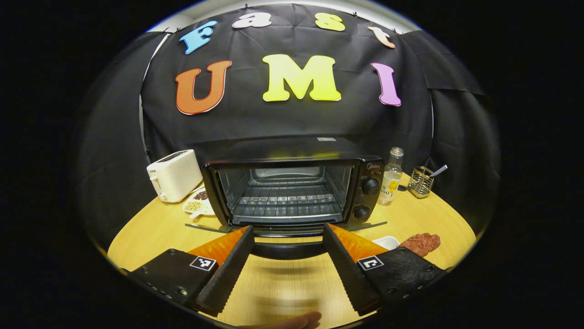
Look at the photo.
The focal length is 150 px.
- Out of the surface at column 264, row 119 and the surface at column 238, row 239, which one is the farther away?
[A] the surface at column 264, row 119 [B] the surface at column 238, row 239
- A
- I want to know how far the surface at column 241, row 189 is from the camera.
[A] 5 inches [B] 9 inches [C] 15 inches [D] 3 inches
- C
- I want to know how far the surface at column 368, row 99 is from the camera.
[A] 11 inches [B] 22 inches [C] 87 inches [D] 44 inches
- B
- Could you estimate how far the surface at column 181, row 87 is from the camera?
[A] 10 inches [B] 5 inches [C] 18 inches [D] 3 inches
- C
